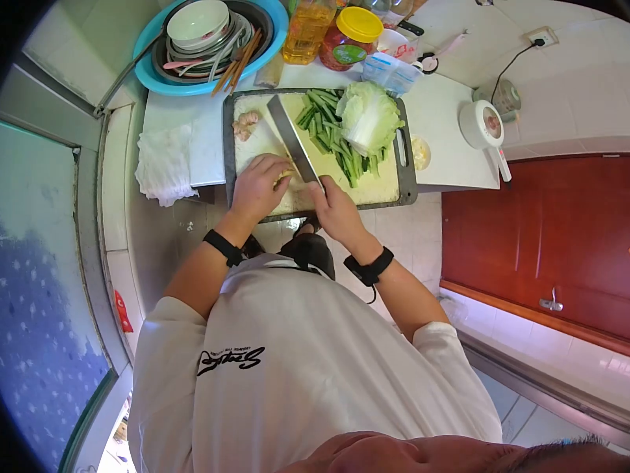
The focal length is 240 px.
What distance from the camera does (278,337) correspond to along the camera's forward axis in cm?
25.7

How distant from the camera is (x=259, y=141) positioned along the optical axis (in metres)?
0.440

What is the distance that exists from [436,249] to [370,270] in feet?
4.307

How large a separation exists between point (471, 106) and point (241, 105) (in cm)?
86.9

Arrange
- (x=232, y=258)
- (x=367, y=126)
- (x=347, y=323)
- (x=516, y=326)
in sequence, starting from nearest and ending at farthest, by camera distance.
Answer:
(x=347, y=323), (x=232, y=258), (x=367, y=126), (x=516, y=326)

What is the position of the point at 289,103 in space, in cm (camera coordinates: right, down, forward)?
(-5.7, -27.2, 44.3)

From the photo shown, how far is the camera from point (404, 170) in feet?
1.698

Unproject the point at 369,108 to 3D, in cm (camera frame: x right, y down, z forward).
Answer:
(10.1, -24.6, 40.9)

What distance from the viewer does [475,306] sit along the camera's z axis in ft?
4.052

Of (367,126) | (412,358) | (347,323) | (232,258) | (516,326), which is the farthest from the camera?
(516,326)

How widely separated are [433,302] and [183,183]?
510mm

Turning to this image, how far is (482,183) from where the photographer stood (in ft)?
2.529

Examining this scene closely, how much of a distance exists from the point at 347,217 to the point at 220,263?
216 mm

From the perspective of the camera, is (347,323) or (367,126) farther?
(367,126)

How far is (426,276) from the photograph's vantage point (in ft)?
4.972

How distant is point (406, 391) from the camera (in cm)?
20.6

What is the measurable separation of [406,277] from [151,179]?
1.677 ft

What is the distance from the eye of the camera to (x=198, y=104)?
402 mm

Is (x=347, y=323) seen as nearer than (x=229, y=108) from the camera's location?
Yes

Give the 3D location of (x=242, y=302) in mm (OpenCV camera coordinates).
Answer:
(-107, 95, 333)

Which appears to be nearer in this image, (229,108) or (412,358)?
(412,358)

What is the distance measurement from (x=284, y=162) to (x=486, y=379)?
1353mm

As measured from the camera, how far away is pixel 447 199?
57.78 inches
